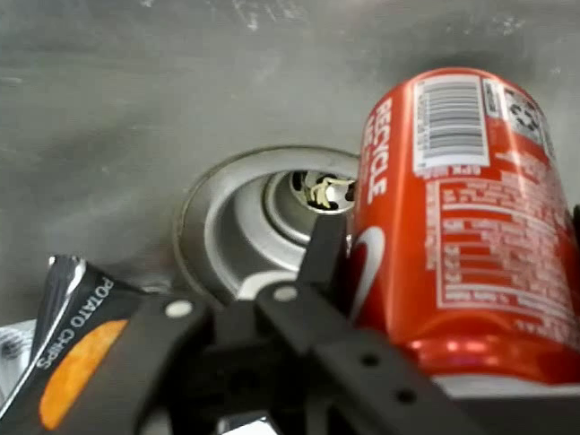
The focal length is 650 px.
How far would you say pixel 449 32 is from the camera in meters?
0.202

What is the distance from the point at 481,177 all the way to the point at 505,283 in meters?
0.028

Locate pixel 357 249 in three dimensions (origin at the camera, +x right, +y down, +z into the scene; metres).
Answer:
(0.016, 0.007, 0.150)

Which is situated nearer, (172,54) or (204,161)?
(172,54)

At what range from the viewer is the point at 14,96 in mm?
240

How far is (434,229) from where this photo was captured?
13.4cm

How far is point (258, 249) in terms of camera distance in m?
0.320

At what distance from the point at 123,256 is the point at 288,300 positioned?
194 millimetres

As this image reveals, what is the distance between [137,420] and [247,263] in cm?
22.2

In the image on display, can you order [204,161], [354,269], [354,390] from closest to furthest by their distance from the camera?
[354,390]
[354,269]
[204,161]

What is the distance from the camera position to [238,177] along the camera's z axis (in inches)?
10.30

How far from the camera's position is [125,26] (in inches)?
8.49

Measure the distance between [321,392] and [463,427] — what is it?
25 mm

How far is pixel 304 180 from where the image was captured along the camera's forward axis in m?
0.320

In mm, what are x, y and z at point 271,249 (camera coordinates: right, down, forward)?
(-9, 15, 322)

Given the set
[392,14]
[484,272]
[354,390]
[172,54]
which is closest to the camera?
[354,390]

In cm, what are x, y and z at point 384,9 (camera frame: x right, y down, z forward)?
(3.0, -6.5, 20.0)

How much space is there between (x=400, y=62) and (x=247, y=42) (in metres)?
0.051

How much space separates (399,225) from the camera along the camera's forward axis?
140 millimetres

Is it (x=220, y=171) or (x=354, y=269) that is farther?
(x=220, y=171)

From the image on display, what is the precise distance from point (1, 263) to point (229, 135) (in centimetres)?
12.8

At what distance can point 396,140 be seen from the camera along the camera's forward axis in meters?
0.160

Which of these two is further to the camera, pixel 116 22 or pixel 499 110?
pixel 116 22
